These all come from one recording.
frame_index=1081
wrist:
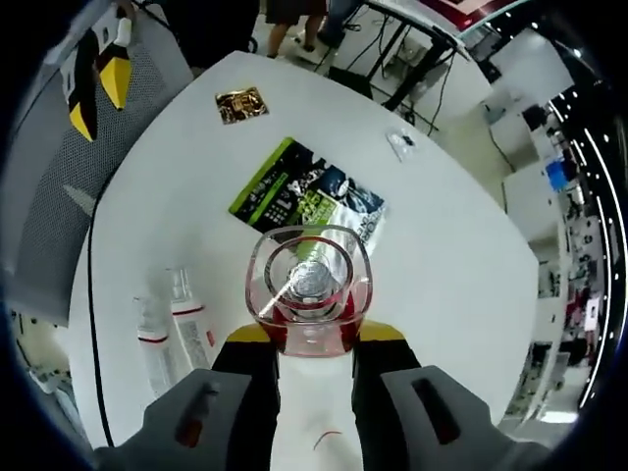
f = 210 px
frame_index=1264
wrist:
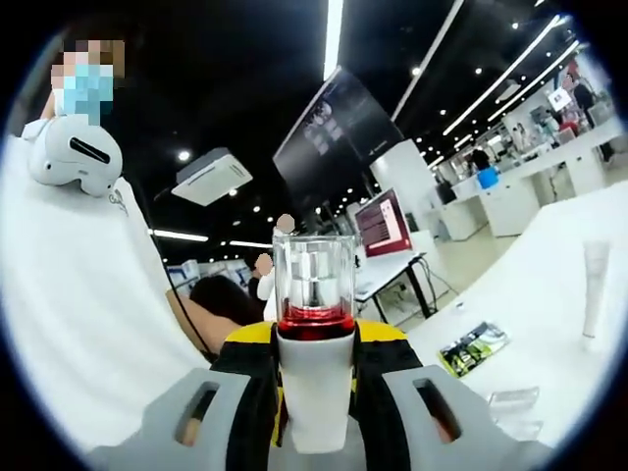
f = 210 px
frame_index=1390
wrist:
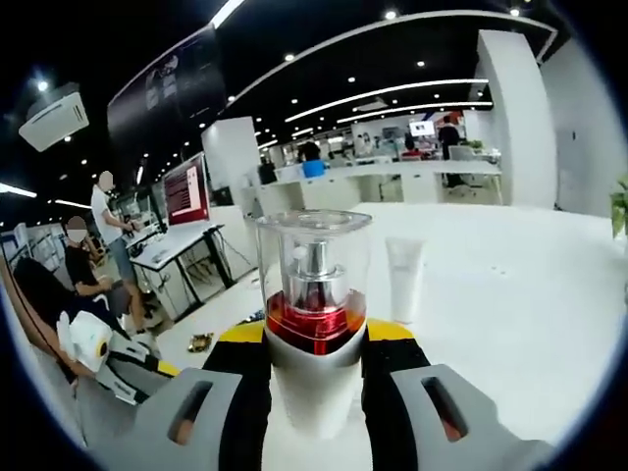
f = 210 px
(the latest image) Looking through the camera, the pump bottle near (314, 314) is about three inches away.
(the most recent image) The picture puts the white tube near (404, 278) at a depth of eleven inches.
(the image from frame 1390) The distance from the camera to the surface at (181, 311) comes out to sixty-three inches.
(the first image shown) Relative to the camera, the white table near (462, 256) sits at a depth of eleven inches.
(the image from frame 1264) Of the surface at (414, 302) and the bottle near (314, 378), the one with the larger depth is the surface at (414, 302).
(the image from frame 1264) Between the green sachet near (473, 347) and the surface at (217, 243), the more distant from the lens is the surface at (217, 243).
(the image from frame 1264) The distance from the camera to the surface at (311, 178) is thirty-four inches.
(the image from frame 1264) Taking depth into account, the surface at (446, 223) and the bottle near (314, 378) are one hundred sixty-seven inches apart.
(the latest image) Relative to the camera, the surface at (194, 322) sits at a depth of eighteen inches.
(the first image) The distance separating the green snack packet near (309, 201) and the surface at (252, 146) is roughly four inches.
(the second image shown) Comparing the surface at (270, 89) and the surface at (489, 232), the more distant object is the surface at (489, 232).
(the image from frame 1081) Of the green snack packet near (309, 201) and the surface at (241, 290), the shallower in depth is the surface at (241, 290).
